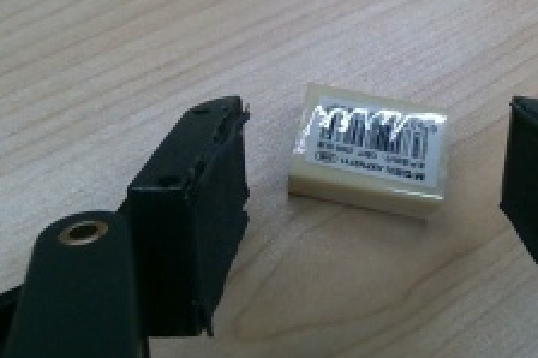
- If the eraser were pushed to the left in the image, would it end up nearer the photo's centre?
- yes
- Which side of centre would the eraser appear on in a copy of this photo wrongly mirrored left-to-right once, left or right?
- left
